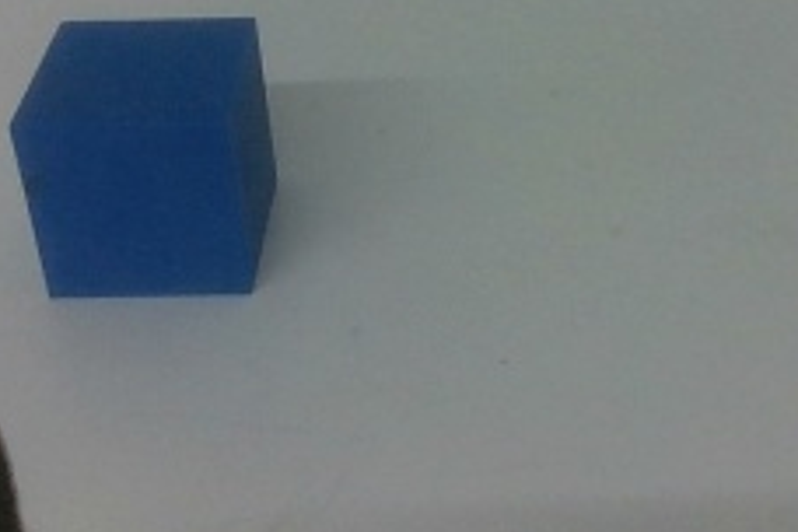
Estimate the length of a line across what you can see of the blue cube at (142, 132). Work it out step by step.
Real size ≈ 6.8 cm
Opposite edges: (140, 24), (147, 297)
Size in the image = √((147 - 140)² + (297 - 24)²) = 273 px
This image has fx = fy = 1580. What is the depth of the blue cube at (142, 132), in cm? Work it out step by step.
Depth = focal length · real size / size in the image = 1580 · 6.8 / 273 = 39.4 cm
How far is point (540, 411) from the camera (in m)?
0.352
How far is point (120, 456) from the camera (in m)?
0.346
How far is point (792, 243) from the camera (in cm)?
40.1
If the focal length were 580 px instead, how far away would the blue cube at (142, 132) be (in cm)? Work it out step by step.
Depth = focal length · real size / size in the image = 580 · 6.8 / 273 = 14.4 cm
